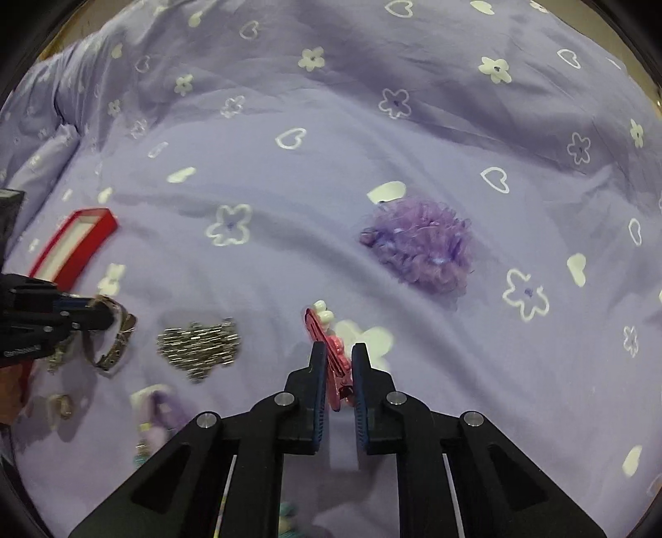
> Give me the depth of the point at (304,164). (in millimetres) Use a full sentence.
From the viewpoint of this photo, the point at (304,164) is 241 millimetres away.
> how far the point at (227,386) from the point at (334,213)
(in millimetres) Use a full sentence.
Measured point to point, the point at (227,386) and the point at (334,213) are 150 millimetres apart.
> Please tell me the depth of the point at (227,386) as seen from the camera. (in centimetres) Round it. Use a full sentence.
The point at (227,386) has a depth from the camera of 13 centimetres.
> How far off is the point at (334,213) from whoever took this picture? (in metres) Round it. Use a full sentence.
Along the camera's viewing axis, the point at (334,213) is 0.20 metres out.
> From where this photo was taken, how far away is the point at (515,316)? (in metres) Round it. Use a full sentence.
Seen from the camera, the point at (515,316) lies at a depth of 0.15 metres.
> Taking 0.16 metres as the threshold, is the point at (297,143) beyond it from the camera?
yes
